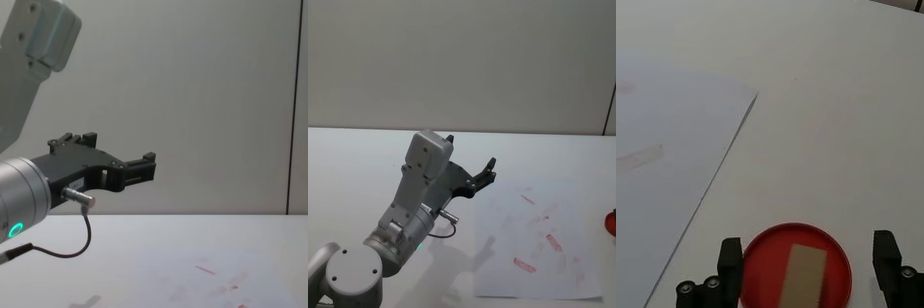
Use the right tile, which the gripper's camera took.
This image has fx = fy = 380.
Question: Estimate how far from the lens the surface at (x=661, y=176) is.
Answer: 270 mm

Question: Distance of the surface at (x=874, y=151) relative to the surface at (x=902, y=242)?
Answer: 73 mm

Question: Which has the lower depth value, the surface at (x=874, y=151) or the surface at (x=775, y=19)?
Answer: the surface at (x=874, y=151)

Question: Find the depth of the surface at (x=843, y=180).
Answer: 271 mm

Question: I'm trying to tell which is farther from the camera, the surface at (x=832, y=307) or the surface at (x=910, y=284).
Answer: the surface at (x=832, y=307)

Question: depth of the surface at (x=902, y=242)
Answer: 244 mm

